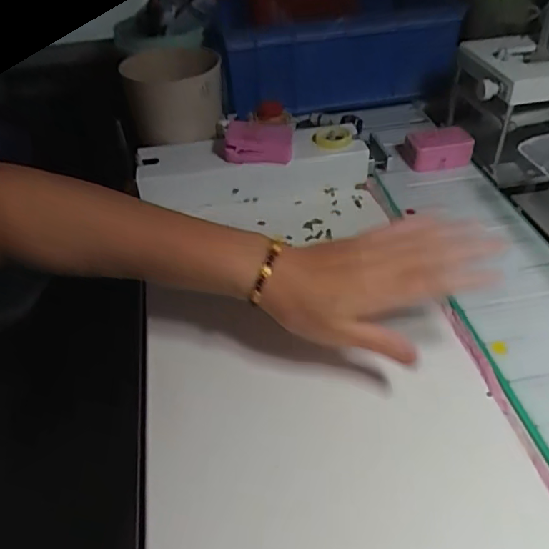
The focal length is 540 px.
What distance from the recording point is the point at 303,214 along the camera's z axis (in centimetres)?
61.3

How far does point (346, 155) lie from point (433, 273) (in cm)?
25.6

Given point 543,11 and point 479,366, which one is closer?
point 479,366

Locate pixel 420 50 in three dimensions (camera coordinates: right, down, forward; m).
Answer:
(0.210, -0.322, 0.773)

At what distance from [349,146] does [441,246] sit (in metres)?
0.254

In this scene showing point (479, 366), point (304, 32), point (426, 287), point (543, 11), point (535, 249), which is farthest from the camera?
point (304, 32)

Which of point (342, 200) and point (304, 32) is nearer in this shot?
point (342, 200)

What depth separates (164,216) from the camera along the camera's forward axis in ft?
1.335

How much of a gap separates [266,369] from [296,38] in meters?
0.488

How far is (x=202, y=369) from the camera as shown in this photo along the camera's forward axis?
0.447 metres

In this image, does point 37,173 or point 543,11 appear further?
point 543,11

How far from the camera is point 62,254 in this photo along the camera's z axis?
40.0cm

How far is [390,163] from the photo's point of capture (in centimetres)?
64.2

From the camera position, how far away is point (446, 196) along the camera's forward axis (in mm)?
594

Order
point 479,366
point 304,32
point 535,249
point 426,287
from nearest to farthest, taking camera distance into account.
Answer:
point 426,287 → point 479,366 → point 535,249 → point 304,32

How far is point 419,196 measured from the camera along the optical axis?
1.964 ft

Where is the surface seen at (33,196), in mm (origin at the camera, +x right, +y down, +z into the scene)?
(-176, -57, 391)

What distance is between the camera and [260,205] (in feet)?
2.017

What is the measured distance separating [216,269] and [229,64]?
441 millimetres

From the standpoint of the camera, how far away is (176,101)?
24.32 inches

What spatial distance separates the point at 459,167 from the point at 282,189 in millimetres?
212

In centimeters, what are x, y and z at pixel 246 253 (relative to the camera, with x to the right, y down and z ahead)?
(-2.0, -1.5, 38.9)

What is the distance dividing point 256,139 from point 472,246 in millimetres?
269
